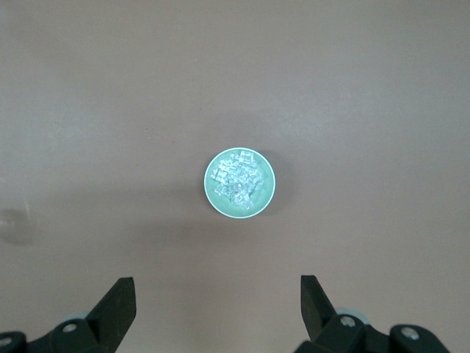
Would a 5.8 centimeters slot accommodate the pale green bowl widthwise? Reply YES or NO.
NO.
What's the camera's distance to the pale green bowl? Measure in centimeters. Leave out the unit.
55.7
